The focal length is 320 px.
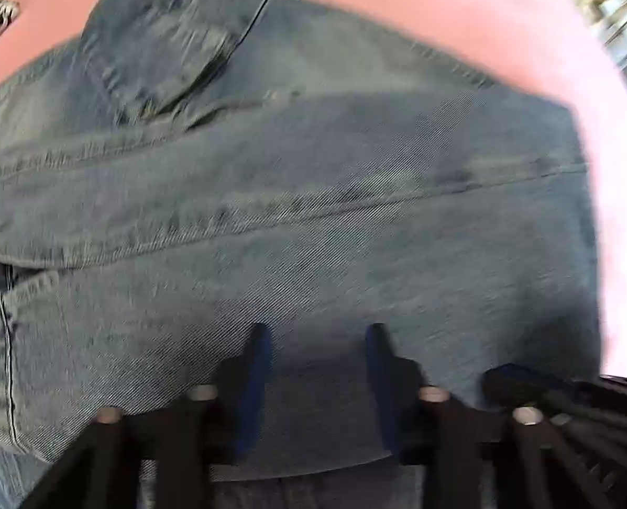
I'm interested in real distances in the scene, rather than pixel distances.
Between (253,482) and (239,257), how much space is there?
11.3cm

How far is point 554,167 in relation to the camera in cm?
18.0

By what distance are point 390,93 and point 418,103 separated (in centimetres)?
1.9

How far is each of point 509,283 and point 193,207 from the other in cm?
18.1

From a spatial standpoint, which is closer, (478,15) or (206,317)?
(206,317)

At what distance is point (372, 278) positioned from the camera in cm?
15.8

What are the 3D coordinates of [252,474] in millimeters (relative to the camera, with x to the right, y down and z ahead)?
(-30, 107, 129)

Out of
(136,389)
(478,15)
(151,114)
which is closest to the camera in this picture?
(136,389)

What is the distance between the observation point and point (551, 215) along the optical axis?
175 millimetres

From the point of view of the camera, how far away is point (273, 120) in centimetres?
16.9

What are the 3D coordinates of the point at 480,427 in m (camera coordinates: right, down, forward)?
(0.043, 0.045, 0.067)

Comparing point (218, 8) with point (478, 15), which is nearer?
point (218, 8)

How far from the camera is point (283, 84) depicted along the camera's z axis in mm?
174

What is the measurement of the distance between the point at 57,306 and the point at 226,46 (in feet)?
0.608

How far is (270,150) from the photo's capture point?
165mm

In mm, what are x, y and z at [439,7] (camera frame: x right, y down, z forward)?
(118, -231, 219)

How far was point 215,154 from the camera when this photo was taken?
16.0 centimetres

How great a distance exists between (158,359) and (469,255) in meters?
0.171

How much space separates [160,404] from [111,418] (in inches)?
2.87

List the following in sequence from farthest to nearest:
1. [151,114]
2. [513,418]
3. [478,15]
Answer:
1. [478,15]
2. [151,114]
3. [513,418]

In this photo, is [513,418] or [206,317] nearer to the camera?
[513,418]

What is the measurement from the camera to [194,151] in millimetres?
159

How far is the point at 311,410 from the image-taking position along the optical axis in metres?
0.140
